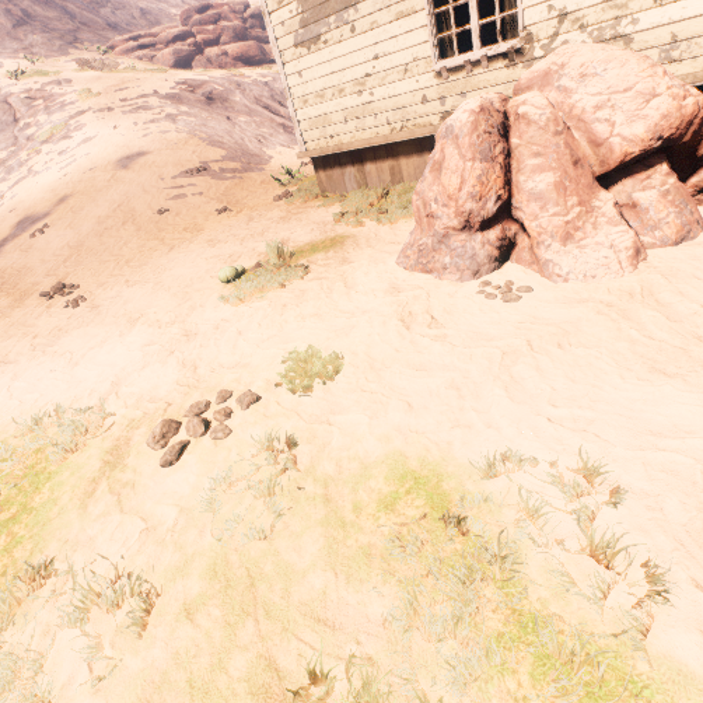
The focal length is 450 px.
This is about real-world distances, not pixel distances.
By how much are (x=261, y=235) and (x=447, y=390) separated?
20.7 ft

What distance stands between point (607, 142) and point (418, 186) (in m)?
1.82

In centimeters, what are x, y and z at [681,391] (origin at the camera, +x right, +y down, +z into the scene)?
(194, 23, 279)

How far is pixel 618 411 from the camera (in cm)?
281

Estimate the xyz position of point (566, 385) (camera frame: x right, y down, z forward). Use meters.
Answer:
(1.40, 0.22, 3.05)

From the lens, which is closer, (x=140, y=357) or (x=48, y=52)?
(x=140, y=357)

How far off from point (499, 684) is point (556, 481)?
1.01 meters

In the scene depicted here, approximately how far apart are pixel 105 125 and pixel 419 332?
19791 mm

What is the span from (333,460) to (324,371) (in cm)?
94

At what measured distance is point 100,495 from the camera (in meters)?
3.23

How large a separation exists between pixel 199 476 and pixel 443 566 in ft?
5.81

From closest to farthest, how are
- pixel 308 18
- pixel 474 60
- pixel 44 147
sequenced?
1. pixel 474 60
2. pixel 308 18
3. pixel 44 147

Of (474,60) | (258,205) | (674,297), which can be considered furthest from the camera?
(258,205)

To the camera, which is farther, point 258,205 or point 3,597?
point 258,205

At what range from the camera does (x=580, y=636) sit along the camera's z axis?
6.09 ft

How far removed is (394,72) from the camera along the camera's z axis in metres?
7.62

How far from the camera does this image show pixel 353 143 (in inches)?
343

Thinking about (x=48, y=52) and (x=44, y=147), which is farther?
(x=48, y=52)

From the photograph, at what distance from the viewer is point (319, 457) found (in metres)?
3.02

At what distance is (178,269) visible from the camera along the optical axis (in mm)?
7927

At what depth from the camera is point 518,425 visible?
113 inches

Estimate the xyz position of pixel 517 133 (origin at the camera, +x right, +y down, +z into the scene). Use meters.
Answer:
(1.64, -2.18, 4.50)

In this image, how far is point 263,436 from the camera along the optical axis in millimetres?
3359
